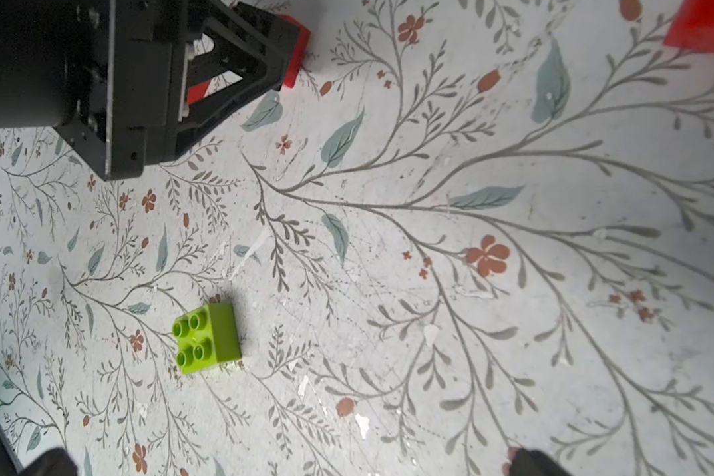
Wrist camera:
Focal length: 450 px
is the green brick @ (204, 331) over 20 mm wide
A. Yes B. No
A.
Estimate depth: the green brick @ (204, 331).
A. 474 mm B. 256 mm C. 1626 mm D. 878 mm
B.
